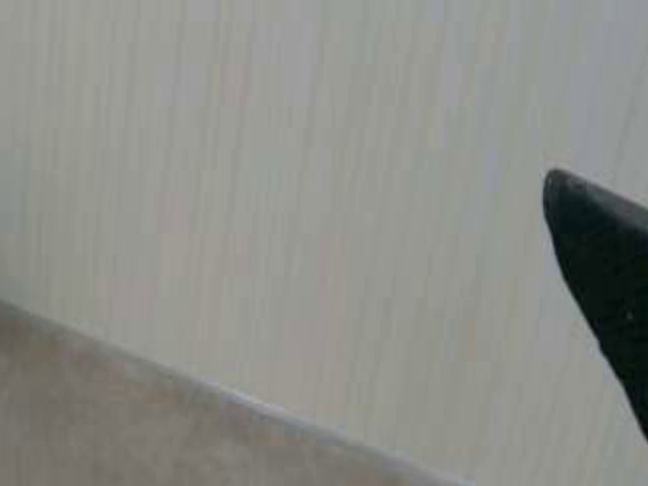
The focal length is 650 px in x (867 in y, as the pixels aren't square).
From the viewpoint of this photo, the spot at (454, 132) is 0.84 m away.
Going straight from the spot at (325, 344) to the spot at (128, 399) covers 0.28 m.
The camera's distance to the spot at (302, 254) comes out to 0.90 m.
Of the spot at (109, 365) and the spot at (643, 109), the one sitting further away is the spot at (109, 365).
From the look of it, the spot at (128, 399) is 0.90 m from the camera.
